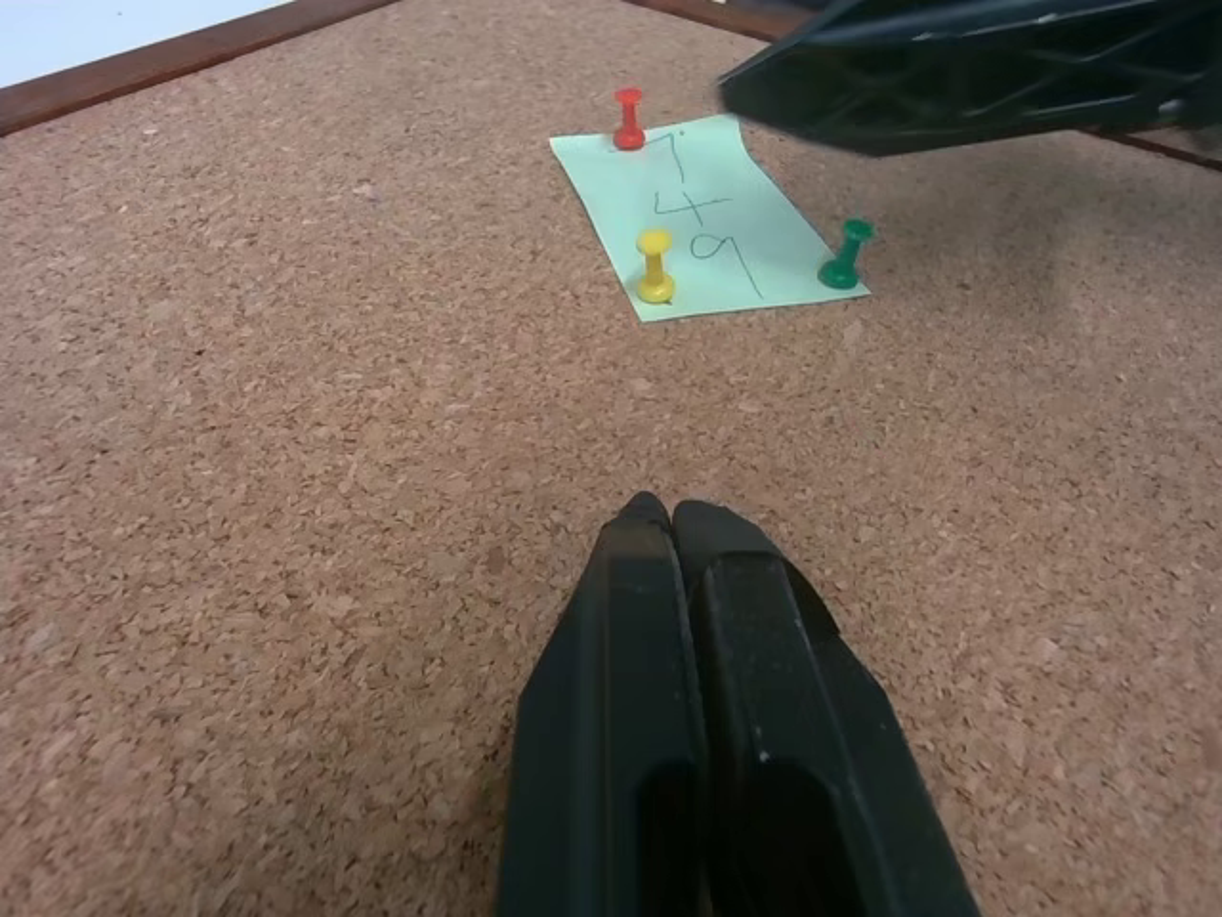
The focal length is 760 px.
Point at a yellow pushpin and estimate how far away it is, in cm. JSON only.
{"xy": [655, 287], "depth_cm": 14.8}
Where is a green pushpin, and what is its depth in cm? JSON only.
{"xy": [837, 276], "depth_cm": 15.7}
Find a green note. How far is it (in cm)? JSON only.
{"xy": [749, 253], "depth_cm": 16.4}
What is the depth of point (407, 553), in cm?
10.5
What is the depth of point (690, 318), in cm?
14.7
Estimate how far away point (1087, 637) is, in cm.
10.6
